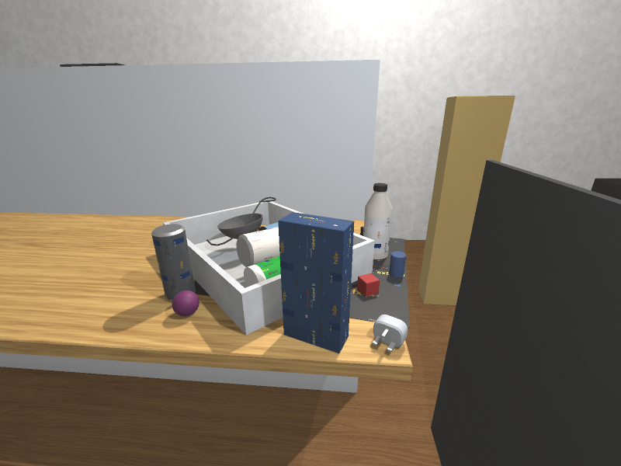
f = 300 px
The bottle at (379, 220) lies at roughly 66.3 cm from the camera.
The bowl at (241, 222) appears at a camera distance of 75.2 cm.
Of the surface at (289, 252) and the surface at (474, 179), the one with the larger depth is the surface at (474, 179).
